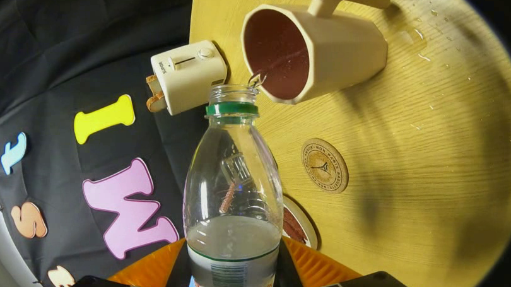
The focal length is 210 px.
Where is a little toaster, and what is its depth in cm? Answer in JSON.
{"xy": [185, 74], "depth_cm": 39.1}
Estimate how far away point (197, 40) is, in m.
0.542
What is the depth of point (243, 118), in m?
0.112
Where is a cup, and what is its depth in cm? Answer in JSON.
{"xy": [313, 52], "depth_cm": 9.1}
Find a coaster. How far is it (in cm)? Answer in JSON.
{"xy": [325, 164], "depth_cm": 29.2}
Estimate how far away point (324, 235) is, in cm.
37.8
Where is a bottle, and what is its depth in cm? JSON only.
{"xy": [233, 204], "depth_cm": 10.4}
